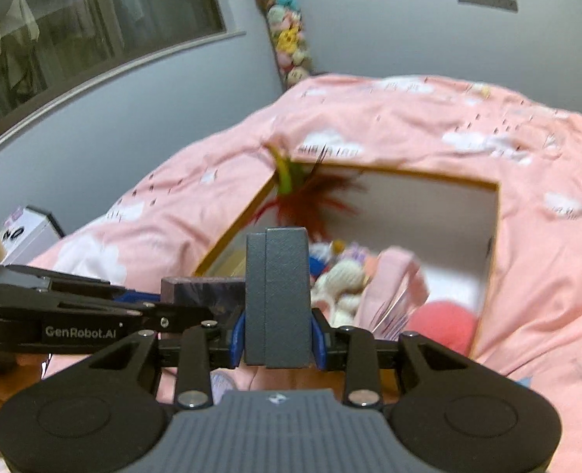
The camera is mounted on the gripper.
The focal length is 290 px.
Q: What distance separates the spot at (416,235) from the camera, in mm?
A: 380 mm
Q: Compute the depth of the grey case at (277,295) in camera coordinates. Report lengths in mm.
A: 125 mm
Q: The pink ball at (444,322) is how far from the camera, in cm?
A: 21.1 cm
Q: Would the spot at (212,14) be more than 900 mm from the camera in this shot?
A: Yes
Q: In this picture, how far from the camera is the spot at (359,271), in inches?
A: 11.4 in
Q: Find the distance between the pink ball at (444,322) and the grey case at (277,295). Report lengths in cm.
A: 16.5 cm
